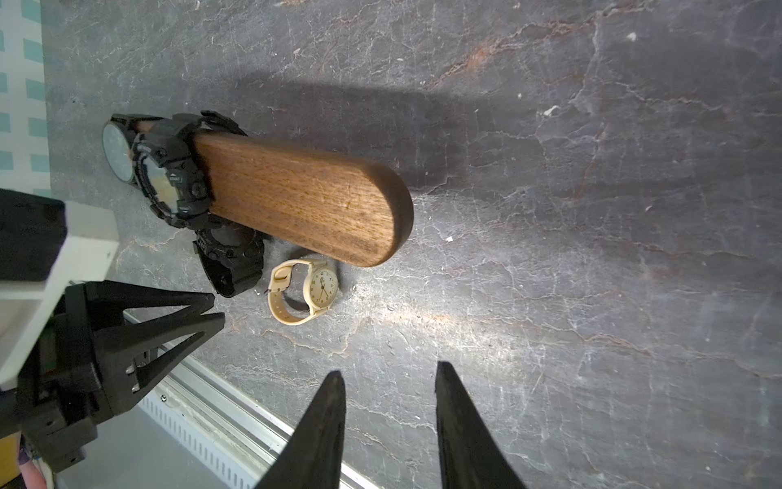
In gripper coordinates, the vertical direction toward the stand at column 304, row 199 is up.
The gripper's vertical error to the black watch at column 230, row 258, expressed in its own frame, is 0.033 meters down.
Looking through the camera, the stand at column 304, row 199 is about 0.143 meters away.
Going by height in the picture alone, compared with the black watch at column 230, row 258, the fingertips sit lower.
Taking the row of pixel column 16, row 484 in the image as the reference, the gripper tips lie above it.
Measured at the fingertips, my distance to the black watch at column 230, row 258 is 0.198 meters.
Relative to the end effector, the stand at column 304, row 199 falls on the left.
